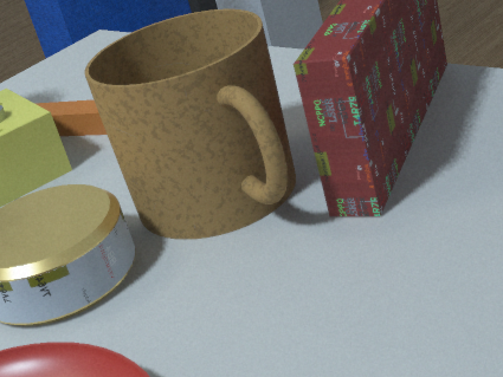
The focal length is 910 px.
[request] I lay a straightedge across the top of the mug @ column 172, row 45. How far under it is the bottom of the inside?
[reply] roughly 8.2 cm
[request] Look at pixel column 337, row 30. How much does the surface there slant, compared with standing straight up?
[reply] roughly 90°
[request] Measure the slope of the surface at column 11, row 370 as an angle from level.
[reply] roughly 37°
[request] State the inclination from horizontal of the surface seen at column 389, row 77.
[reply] roughly 90°
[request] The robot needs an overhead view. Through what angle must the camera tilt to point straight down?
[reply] roughly 62°
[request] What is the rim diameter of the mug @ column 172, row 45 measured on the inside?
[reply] roughly 9.1 cm
